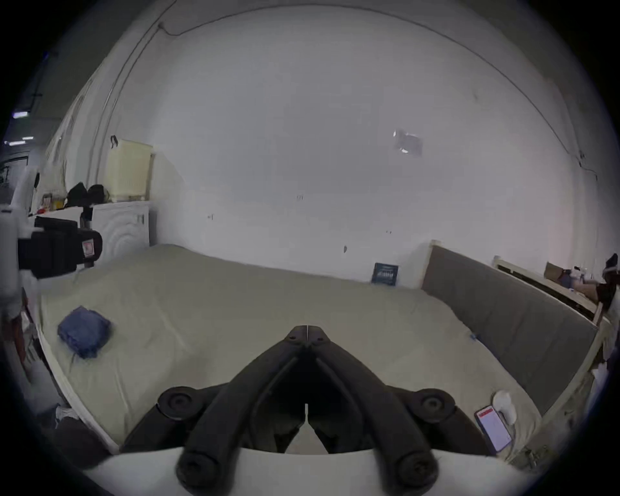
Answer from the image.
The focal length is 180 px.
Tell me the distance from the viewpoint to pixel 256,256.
About 121.9 cm.
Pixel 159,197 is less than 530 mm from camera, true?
No.
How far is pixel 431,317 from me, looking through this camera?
The camera is 67.4 cm from pixel 431,317.
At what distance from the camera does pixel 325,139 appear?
Its depth is about 104.0 cm.
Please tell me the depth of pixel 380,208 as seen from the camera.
110.2 cm.
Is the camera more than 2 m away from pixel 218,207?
No.
